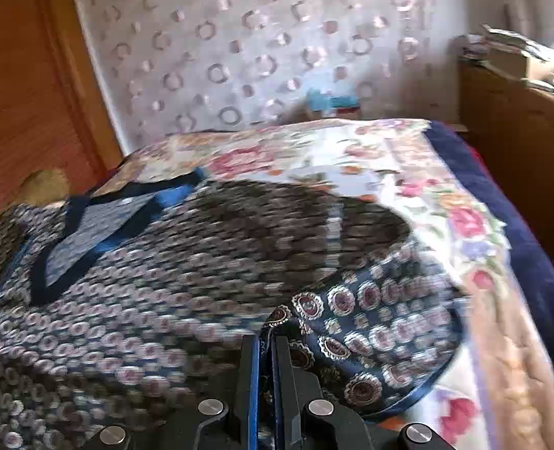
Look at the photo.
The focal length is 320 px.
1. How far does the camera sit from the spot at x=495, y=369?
36.3 centimetres
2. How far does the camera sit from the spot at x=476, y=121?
154.9 centimetres
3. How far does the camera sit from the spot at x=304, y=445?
6.7 centimetres
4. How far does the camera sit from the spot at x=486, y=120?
143.8 centimetres
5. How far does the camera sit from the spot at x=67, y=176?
108.1 centimetres
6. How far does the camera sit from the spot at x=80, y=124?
114.3 centimetres
